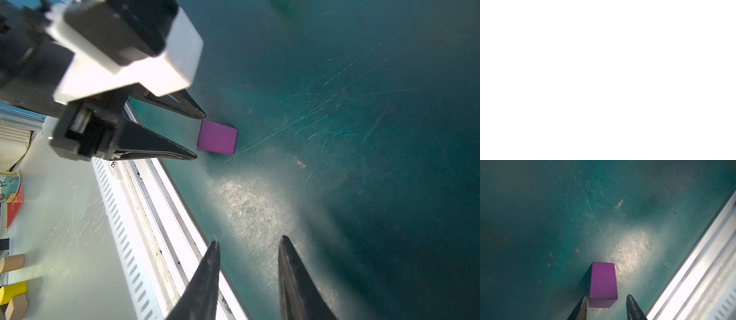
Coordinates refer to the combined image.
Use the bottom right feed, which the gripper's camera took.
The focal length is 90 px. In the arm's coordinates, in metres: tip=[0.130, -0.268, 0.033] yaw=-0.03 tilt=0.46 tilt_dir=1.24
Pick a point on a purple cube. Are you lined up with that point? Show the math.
Purple cube: at (603, 283)
Spot straight below the gripper: (605, 299)
Gap right in the picture: about -0.001 m
Gap up in the picture: about 0.015 m
Picture right, in the arm's axes = (cos(yaw), sin(yaw)) = (cos(-0.03), sin(-0.03)) = (1.000, -0.030)
Picture up, in the arm's axes = (-sin(yaw), cos(yaw)) = (0.030, 1.000)
Move = gap right * picture right + gap up * picture up = -0.001 * (1.000, -0.030) + 0.015 * (0.030, 1.000) = (-0.001, 0.015) m
Goal = tip + move = (0.130, -0.268) + (-0.001, 0.015) = (0.129, -0.253) m
Length of the move = sqrt((-0.001)^2 + 0.015^2) = 0.015 m
Lined up (within 0.02 m)? 0.015 < 0.02, so yes
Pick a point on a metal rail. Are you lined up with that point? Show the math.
Metal rail: at (702, 263)
Spot straight below the gripper: (605, 299)
Gap right in the picture: about 0.158 m
Gap up in the picture: about 0.026 m
Picture right, in the arm's axes = (cos(yaw), sin(yaw)) = (cos(-0.03), sin(-0.03)) = (1.000, -0.030)
Picture up, in the arm's axes = (-sin(yaw), cos(yaw)) = (0.030, 1.000)
Move = gap right * picture right + gap up * picture up = 0.158 * (1.000, -0.030) + 0.026 * (0.030, 1.000) = (0.159, 0.021) m
Goal = tip + move = (0.130, -0.268) + (0.159, 0.021) = (0.289, -0.247) m
Length of the move = sqrt(0.159^2 + 0.021^2) = 0.160 m
Lined up (within 0.02 m)? 0.160 >= 0.02, so no
